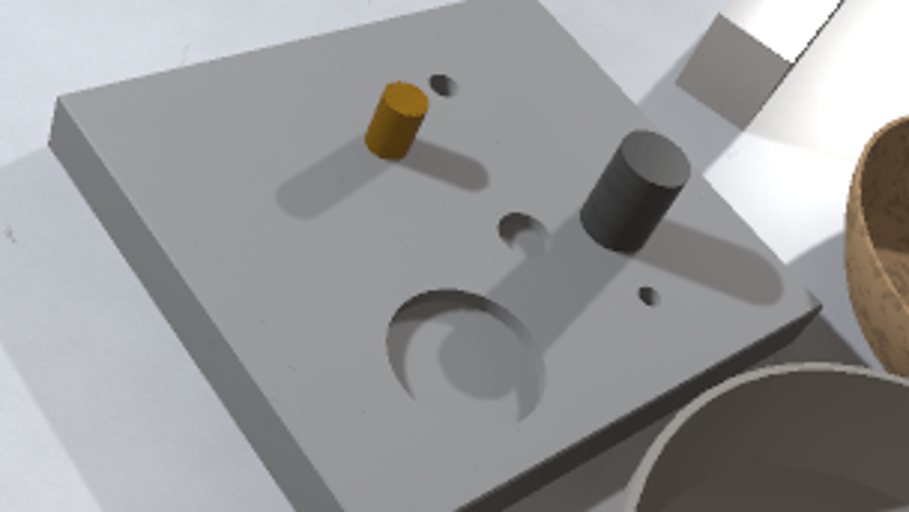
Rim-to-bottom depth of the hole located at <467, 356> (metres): 0.003
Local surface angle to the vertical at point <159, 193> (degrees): 90
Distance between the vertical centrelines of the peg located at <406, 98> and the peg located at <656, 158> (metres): 0.048
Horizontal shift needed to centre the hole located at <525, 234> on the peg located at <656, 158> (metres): 0.021
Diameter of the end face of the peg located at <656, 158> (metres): 0.015
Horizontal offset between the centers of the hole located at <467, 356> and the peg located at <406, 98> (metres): 0.050
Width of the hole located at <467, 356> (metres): 0.029
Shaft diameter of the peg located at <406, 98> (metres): 0.009
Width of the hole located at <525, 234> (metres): 0.011
